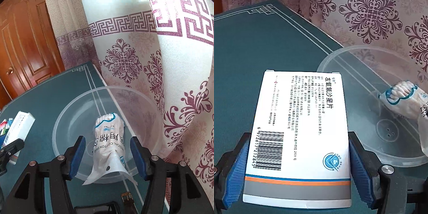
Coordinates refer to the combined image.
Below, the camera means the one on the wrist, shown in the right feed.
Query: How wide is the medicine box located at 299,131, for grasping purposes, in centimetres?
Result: 6.2 cm
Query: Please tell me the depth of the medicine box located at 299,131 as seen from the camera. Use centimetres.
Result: 10.7 cm
